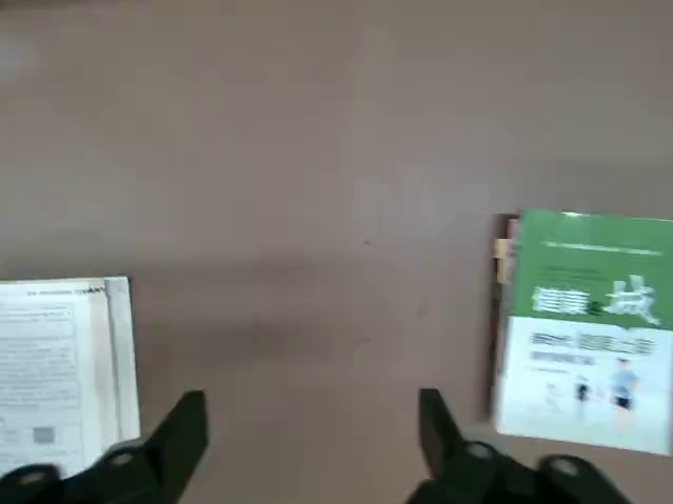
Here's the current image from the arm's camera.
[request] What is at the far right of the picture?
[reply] A stack of books
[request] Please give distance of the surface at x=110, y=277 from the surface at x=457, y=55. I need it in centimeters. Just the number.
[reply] 47.4
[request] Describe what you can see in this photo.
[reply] A plain brownish surface fills most of the view, with printed reading material at the left and right edges. The stack on the right has a green and white cover on top, while the pages on the left are white with dark print. Two black gripper fingers reach in from the bottom.
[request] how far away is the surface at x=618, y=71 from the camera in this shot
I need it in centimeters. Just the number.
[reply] 44.4
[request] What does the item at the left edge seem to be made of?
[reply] It seems to be made of paper.
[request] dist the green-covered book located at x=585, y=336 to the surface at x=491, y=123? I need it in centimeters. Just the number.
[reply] 24.8
